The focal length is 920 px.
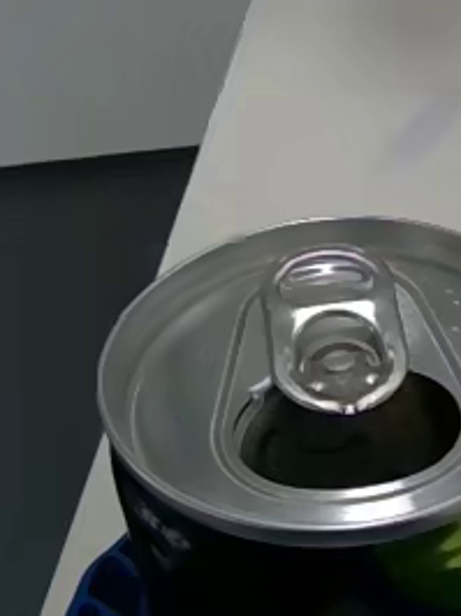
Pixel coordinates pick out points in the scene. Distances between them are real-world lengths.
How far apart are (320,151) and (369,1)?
18.0 cm

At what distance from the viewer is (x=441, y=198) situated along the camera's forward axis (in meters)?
0.354

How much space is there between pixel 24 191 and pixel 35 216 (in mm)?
116

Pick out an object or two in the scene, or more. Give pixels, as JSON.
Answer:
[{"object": "can", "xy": [339, 473]}]

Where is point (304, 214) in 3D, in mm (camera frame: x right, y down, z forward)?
(29, -37, 357)

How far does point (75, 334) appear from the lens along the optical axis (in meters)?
1.630

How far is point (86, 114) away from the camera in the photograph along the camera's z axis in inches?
75.70

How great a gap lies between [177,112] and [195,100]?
50 millimetres

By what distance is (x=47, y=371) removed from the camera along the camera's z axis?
1.572m

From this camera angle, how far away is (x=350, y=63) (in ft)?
1.508

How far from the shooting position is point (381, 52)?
46.9 centimetres

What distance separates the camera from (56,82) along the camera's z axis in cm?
188.4

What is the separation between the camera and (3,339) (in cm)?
166.2

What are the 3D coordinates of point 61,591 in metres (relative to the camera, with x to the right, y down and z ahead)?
(-0.043, 0.074, 0.249)

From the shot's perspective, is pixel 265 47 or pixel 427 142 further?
pixel 265 47

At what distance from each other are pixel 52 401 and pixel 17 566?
0.299 metres
